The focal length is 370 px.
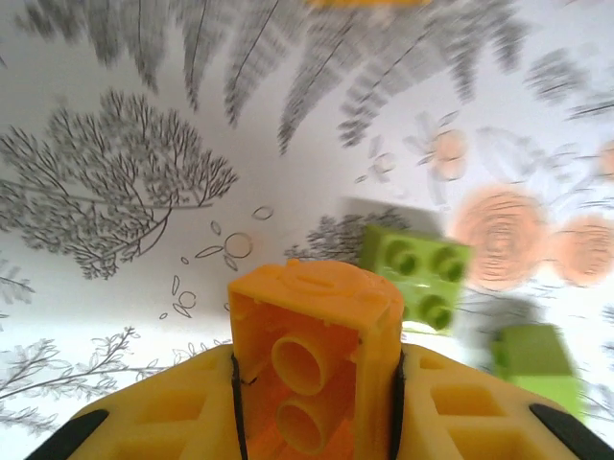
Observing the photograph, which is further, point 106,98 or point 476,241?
point 476,241

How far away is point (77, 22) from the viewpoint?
0.107m

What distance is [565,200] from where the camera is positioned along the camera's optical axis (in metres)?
0.144

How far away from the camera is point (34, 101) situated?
0.109m

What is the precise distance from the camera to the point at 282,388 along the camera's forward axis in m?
0.089

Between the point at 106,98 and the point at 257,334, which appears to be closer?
the point at 257,334

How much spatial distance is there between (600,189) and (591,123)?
1.04 inches

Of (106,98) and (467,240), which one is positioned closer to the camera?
(106,98)

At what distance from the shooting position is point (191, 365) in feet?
0.263

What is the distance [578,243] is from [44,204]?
0.636ft

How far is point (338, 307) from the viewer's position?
0.070 meters

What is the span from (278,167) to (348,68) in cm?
4.0

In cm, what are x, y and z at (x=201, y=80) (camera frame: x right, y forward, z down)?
(-3.4, 11.6, -4.7)

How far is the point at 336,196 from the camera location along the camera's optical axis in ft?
0.424

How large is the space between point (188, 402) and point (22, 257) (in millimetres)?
87

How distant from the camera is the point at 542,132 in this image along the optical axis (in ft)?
0.450

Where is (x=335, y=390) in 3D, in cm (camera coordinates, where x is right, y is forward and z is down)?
(0.5, 8.0, 3.4)

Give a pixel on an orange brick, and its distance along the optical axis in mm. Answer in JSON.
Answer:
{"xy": [312, 364], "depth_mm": 79}
